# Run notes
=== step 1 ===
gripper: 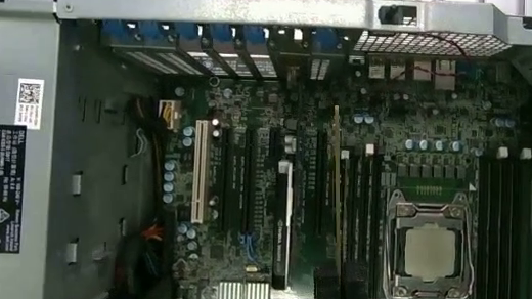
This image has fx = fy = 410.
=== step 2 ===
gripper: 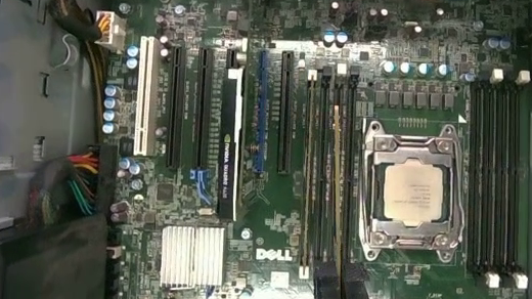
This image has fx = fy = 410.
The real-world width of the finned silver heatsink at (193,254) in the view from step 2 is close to 1.7 inches.
